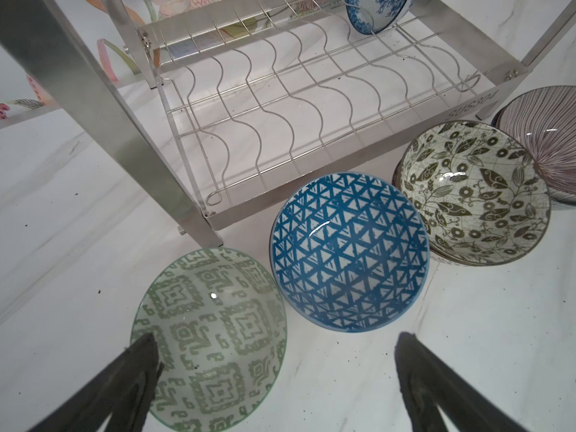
Carrying the pale green patterned bowl @ (212, 309) to the blue floral bowl @ (349, 234) means a horizontal move to the right in the frame.
The answer for where the pale green patterned bowl @ (212, 309) is vertically in the image relative to the blue floral bowl @ (349, 234) is down.
